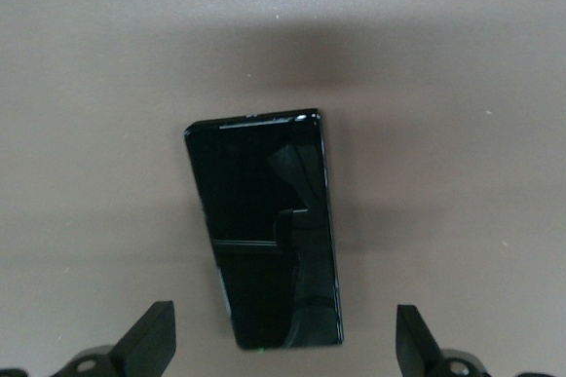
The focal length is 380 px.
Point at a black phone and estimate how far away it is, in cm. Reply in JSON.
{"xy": [258, 164], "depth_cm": 19.9}
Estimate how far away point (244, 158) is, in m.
0.20
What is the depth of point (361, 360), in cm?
27.3
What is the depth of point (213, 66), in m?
0.19
